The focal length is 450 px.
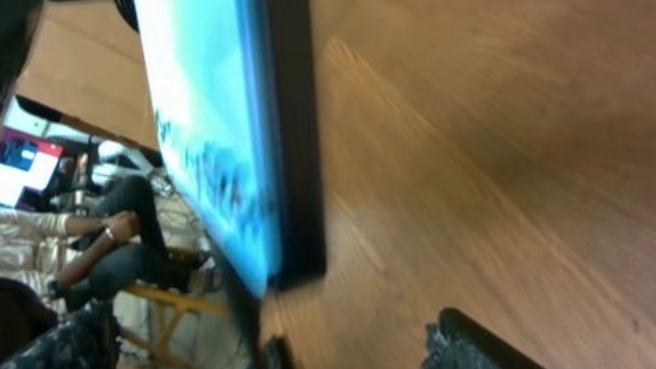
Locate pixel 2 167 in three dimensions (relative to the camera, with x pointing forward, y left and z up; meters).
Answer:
(2.249, 1.781, 0.090)

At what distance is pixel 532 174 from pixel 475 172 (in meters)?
0.063

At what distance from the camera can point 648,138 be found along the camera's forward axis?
390 mm

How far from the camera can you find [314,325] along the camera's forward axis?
616 mm

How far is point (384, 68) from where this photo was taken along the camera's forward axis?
2.250ft

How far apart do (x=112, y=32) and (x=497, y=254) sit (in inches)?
26.18

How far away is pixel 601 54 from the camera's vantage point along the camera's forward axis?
1.446ft

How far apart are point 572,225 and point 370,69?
15.70 inches

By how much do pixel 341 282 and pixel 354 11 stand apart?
0.491m

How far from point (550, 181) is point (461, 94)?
164mm

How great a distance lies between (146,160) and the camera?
349.1 centimetres

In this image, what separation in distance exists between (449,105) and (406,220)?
15.2 cm

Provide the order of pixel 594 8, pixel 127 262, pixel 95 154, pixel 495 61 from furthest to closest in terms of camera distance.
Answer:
pixel 95 154, pixel 127 262, pixel 495 61, pixel 594 8

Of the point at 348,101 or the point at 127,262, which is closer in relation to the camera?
the point at 348,101

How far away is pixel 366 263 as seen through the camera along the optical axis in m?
0.582

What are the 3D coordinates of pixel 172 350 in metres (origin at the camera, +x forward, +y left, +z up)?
(2.309, 0.821, -0.874)

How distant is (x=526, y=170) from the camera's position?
0.461 meters

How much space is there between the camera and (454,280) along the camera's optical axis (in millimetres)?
480

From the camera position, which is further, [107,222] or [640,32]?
[107,222]

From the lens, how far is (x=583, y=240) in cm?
40.1

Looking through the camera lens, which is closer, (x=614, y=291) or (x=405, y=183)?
(x=614, y=291)

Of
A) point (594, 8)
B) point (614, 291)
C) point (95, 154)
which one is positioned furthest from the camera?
point (95, 154)

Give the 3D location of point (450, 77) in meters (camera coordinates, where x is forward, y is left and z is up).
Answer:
(0.577, -0.153, 0.135)
